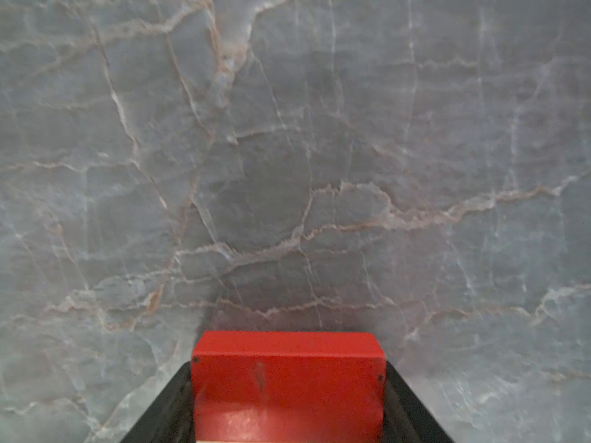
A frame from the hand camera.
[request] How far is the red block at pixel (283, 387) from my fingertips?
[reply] 0.016 m
